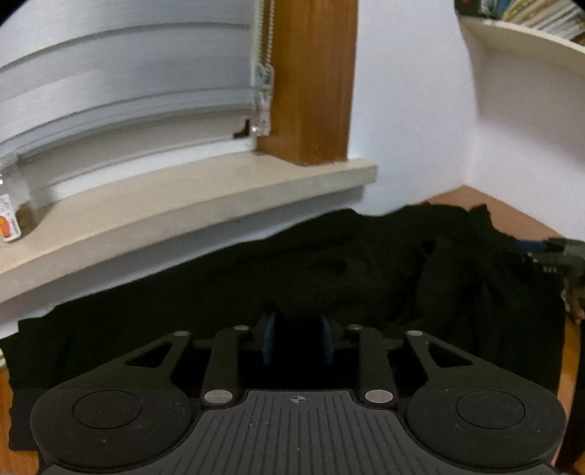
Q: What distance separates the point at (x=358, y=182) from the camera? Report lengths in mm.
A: From where the picture was taken, the point at (x=358, y=182) is about 343 millimeters away.
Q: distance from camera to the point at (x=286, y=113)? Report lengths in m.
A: From the lens, the point at (x=286, y=113) is about 0.296 meters away.
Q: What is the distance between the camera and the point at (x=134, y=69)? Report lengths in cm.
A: The camera sees the point at (x=134, y=69) at a depth of 20.6 centimeters.
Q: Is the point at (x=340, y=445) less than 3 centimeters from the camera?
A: nope
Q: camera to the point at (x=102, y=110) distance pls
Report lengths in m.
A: Seen from the camera, the point at (x=102, y=110) lies at a depth of 0.205 meters.
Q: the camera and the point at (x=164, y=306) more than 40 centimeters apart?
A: nope
